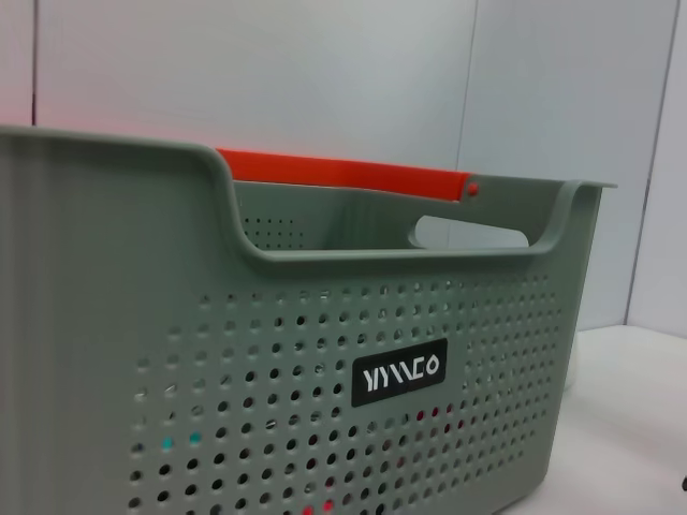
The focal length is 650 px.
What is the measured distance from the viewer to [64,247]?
0.20 meters

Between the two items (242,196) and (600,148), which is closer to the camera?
(242,196)

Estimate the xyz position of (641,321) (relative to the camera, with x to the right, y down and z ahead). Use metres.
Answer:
(0.420, 0.082, 0.910)

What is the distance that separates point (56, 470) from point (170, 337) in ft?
0.18

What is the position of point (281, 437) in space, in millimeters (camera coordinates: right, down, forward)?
(-22, 69, 258)

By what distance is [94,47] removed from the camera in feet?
1.45

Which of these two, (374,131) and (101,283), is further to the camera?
(374,131)

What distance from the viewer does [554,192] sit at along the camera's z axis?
426mm

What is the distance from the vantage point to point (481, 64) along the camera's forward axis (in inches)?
25.90

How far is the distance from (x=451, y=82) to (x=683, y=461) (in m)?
0.39

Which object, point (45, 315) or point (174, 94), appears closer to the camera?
point (45, 315)

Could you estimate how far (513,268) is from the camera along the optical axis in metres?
0.33

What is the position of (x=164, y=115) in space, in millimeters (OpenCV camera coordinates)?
(-126, -108, 480)

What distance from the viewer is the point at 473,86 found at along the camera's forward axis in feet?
2.16

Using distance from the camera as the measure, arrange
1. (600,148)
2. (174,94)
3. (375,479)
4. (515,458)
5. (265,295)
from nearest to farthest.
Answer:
(265,295)
(375,479)
(515,458)
(174,94)
(600,148)

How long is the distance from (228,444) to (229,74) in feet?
1.11

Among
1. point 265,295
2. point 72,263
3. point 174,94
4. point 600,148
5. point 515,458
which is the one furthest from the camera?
point 600,148

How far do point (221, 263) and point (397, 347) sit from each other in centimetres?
9.6

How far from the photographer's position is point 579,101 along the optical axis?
76.1cm

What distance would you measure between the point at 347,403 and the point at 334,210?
309 millimetres

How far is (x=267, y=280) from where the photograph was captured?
239 mm

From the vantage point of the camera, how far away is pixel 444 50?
62.6 cm
